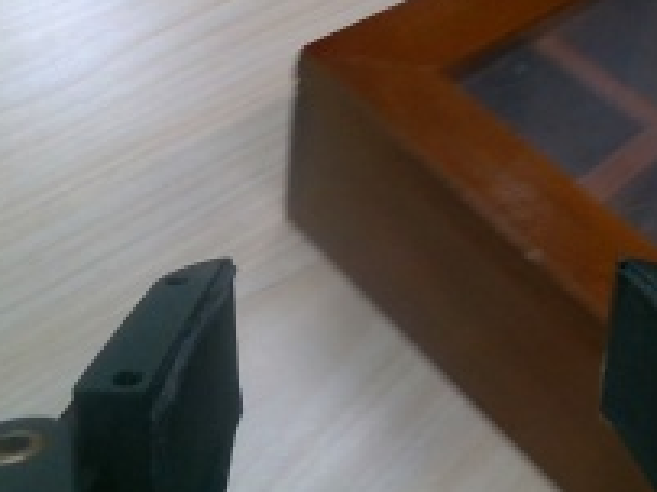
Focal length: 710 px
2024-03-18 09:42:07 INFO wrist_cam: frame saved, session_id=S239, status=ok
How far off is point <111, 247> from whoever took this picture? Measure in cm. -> around 20.2 cm
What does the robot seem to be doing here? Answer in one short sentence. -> It seems to be positioning its open gripper near the edge of a brown wooden box.
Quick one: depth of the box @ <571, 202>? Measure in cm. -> around 15.1 cm
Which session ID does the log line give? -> S239
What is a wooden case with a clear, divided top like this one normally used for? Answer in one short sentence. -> It is normally used for storing and displaying small items in separate compartments.
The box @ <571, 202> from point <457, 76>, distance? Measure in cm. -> around 4.7 cm
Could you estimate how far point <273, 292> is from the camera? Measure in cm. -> around 19.9 cm
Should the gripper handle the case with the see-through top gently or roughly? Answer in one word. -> Gently
